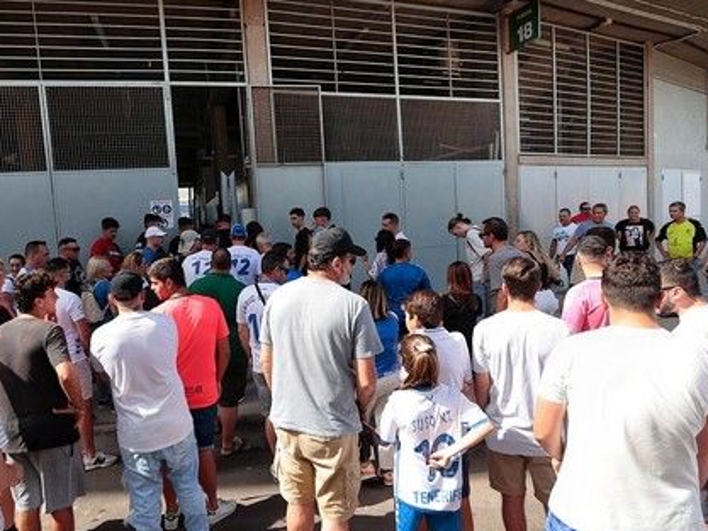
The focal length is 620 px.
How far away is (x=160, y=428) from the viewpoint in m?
3.30

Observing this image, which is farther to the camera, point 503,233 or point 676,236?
point 676,236

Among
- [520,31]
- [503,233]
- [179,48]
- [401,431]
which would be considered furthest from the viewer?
[520,31]

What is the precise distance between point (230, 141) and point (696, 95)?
12.6 m

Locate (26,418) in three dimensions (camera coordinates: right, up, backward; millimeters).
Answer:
(-1714, -799, -3057)

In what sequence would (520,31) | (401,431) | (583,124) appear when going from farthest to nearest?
1. (583,124)
2. (520,31)
3. (401,431)

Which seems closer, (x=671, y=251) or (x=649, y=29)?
(x=671, y=251)

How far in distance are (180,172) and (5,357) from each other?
15.3 meters

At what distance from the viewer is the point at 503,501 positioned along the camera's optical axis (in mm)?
3423

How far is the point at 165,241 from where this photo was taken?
8.95 meters

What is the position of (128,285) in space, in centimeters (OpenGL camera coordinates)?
(-124, -11, -329)

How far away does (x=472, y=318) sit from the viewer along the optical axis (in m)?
5.01

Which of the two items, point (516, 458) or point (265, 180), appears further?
point (265, 180)

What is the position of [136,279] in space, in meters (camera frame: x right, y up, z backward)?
(-1.20, -0.07, -3.33)

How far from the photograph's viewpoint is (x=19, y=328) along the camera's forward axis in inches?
122

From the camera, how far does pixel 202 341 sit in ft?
12.8

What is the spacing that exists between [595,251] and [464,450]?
1.70 m

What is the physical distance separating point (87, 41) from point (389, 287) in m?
6.45

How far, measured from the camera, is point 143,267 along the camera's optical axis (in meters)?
6.68

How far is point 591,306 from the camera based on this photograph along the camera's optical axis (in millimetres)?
3913

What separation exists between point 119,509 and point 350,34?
853cm

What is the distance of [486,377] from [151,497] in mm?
1966

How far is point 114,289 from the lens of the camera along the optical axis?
10.7 feet
